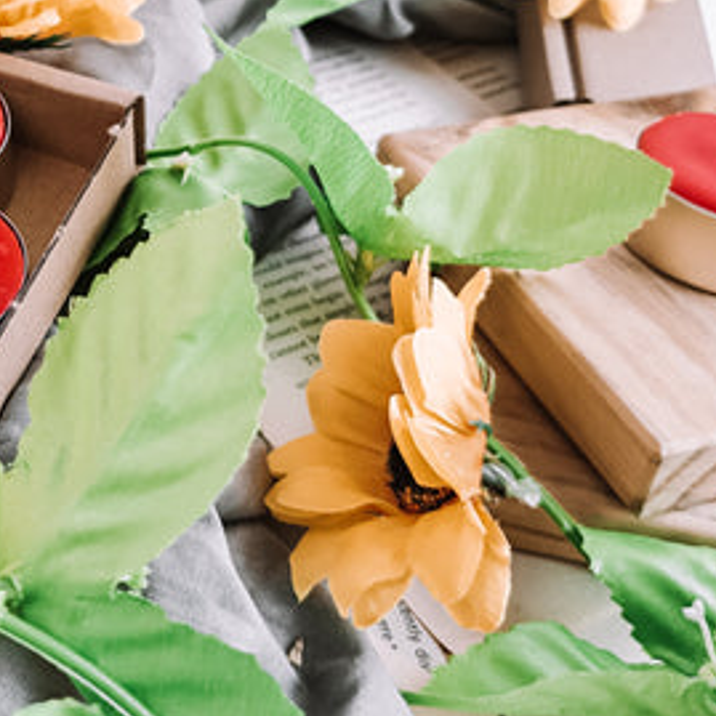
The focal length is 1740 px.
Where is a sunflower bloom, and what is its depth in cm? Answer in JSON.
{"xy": [397, 461], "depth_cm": 32.9}
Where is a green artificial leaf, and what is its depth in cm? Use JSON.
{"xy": [137, 408], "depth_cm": 25.7}
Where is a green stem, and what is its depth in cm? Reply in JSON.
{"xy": [121, 704], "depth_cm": 25.9}
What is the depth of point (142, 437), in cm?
25.7
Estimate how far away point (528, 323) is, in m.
0.37
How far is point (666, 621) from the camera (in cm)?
31.9
